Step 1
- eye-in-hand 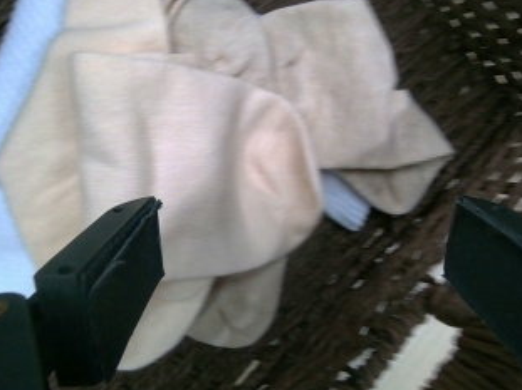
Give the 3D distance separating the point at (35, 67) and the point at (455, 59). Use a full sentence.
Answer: The point at (35, 67) and the point at (455, 59) are 22 cm apart.
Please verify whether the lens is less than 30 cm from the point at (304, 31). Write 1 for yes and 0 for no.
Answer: 1
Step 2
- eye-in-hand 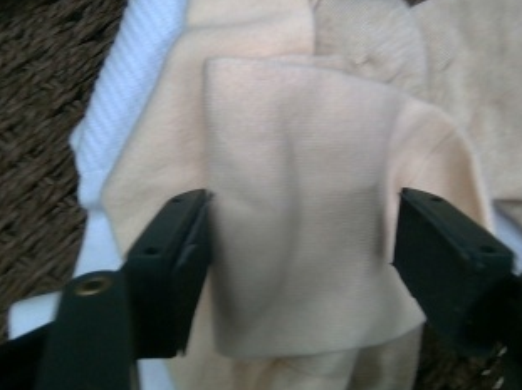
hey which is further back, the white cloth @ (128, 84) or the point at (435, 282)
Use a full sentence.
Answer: Checking the white cloth @ (128, 84) against the point at (435, 282), the farther from the camera turns out to be the white cloth @ (128, 84).
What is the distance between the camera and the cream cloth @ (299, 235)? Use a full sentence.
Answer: The depth of the cream cloth @ (299, 235) is 10 cm.
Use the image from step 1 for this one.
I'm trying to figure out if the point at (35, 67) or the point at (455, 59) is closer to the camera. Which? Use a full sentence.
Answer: Measured from the camera, the closer of the point at (35, 67) and the point at (455, 59) is the point at (35, 67).
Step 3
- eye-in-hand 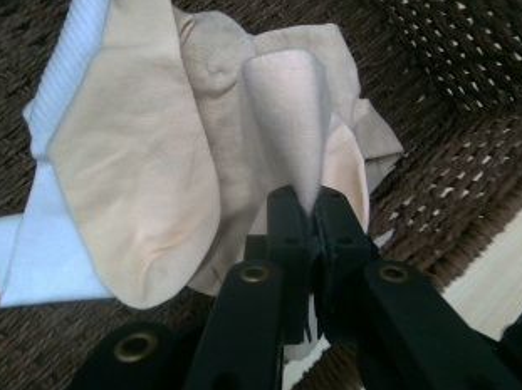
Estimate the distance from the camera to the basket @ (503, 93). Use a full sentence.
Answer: By my estimate, the basket @ (503, 93) is 23 cm from the camera.
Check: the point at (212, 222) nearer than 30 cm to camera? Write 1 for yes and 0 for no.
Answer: 1
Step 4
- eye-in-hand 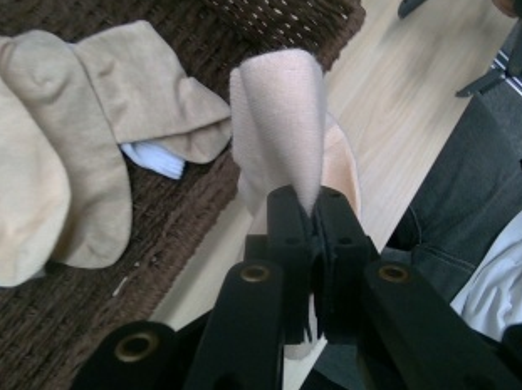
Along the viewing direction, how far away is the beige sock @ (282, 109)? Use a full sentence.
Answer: Measured from the camera, the beige sock @ (282, 109) is 10 cm away.
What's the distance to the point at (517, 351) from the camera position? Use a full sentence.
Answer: The point at (517, 351) lies at roughly 5 cm from the camera.
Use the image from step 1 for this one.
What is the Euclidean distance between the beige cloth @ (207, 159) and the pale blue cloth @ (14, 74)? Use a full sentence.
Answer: The segment joining the beige cloth @ (207, 159) and the pale blue cloth @ (14, 74) has a length of 8 cm.
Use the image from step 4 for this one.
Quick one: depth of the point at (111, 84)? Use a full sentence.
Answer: The distance from the camera to the point at (111, 84) comes out to 26 cm.
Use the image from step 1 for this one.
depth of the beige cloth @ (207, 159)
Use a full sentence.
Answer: The camera is separated from the beige cloth @ (207, 159) by 14 cm.
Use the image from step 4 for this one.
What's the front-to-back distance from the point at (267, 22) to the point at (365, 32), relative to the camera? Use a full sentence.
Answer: The depth gap between the point at (267, 22) and the farther point at (365, 32) is 8 cm.
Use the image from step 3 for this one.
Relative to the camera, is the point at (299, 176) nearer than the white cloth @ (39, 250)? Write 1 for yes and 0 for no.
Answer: 1
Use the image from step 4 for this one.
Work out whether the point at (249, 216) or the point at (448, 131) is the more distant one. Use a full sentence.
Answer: Depth comparison of the point at (249, 216) and the point at (448, 131): the farther is the point at (448, 131).
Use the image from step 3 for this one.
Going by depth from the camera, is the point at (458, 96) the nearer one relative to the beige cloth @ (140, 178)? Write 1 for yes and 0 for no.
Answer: 0
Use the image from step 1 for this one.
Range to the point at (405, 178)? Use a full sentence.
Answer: In camera coordinates, the point at (405, 178) has a depth of 19 cm.
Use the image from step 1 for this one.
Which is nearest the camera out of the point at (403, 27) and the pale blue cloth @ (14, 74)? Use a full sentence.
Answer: Looking at the point at (403, 27) and the pale blue cloth @ (14, 74), what sits nearer the lens is the pale blue cloth @ (14, 74).
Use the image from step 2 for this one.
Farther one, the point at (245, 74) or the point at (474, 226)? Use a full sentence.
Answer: Of the pair the point at (245, 74) and the point at (474, 226), the one farther out is the point at (245, 74).
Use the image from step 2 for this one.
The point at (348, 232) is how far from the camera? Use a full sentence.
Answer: The photo places the point at (348, 232) at a depth of 10 cm.
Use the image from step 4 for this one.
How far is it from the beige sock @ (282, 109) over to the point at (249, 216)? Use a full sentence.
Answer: The direct distance between the beige sock @ (282, 109) and the point at (249, 216) works out to 21 cm.
